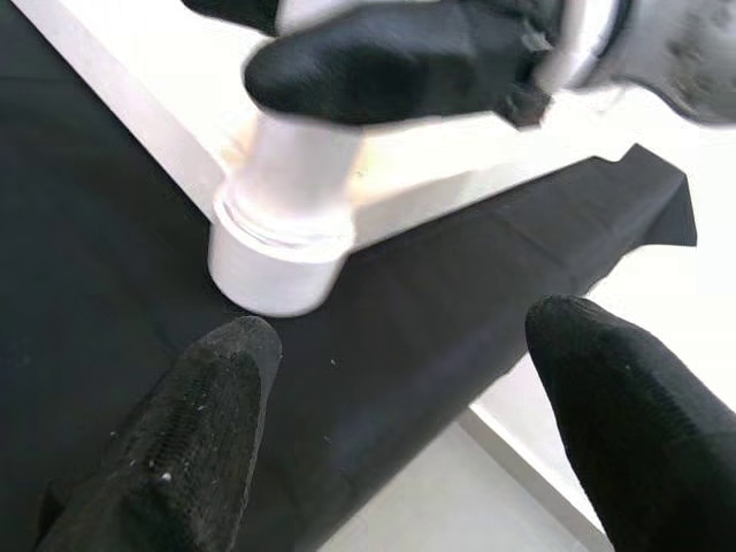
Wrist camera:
Question: Let me know the depth of the surface at (424, 276). Report lengths in m. Roughly is fine.
Answer: Approximately 0.27 m.

Question: Estimate depth: the surface at (21, 434). Report lengths in m. Roughly is fine.
Answer: Approximately 0.14 m.

Question: Say which is more distant from the camera: the surface at (359, 327) or the surface at (359, 495).
Answer: The surface at (359, 327).

Question: Guess how far the surface at (254, 252) is from the lens. Report lengths in m. Roughly is fine.
Answer: Approximately 0.18 m.

Question: So is the surface at (646, 38) further from the camera than 0.07 m, would you say?
Answer: Yes.

